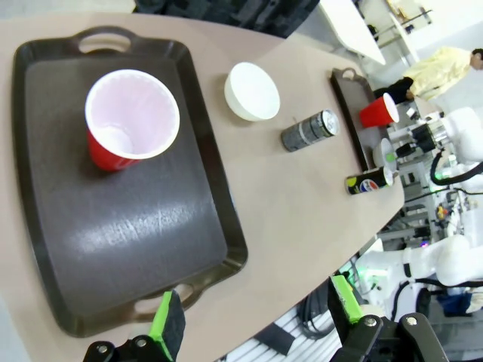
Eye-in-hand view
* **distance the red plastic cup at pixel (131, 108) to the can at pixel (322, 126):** 35 centimetres.
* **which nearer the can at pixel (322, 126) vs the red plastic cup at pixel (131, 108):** The red plastic cup.
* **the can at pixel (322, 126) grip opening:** 5 centimetres.
